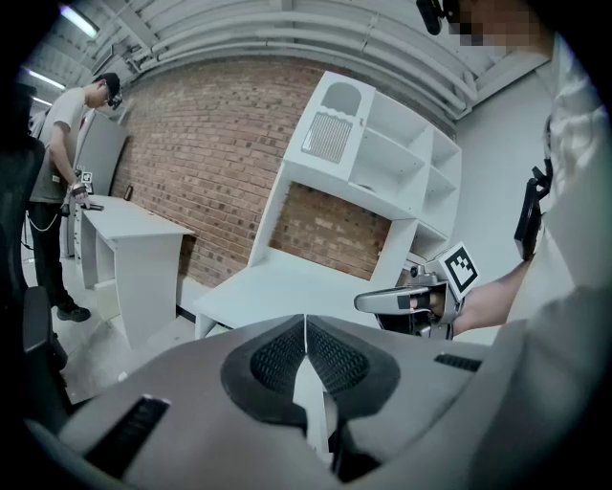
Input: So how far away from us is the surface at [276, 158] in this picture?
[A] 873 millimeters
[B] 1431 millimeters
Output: [A]
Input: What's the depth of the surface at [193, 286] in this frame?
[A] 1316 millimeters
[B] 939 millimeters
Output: [B]
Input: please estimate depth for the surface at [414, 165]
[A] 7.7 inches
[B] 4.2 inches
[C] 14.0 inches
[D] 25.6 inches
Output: [D]
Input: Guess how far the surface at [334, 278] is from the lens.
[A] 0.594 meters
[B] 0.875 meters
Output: [B]
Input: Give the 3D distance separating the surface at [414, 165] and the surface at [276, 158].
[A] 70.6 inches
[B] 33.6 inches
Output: [B]
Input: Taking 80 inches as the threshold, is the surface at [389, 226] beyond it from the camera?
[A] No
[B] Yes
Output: [A]
